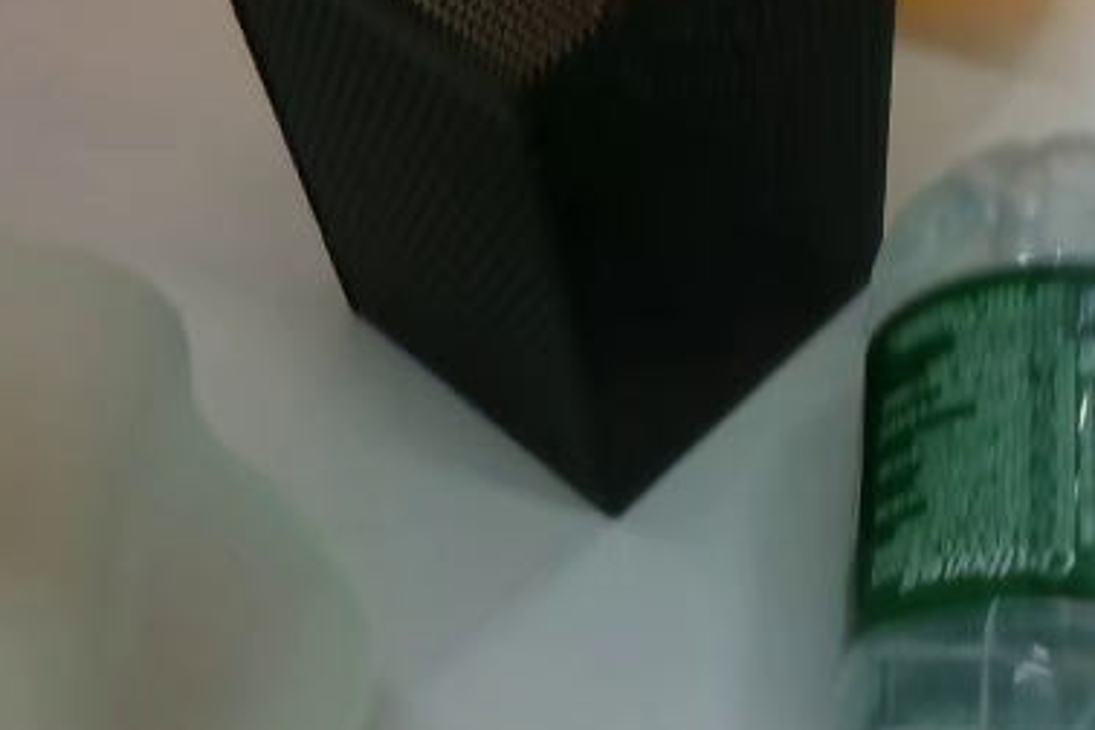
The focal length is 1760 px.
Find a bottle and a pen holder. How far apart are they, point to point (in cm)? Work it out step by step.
Bottle: at (1064, 575), depth ≈ 22.1 cm
Pen holder: at (583, 79), depth ≈ 22.0 cm
Offset across the image ≈ 8.6 cm
Depth offset = 22.1 - 22.0 = 0.1 cm
Total distance = √(offset across the image² + depth offset²) = √(8.6² + 0.1²) = 8.6 cm
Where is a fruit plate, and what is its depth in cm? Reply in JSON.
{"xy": [4, 519], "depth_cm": 28.7}
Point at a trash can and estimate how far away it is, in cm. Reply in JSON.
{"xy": [705, 183], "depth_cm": 25.5}
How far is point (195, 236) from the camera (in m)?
0.344
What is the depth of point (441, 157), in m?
0.242
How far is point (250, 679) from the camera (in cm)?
25.1
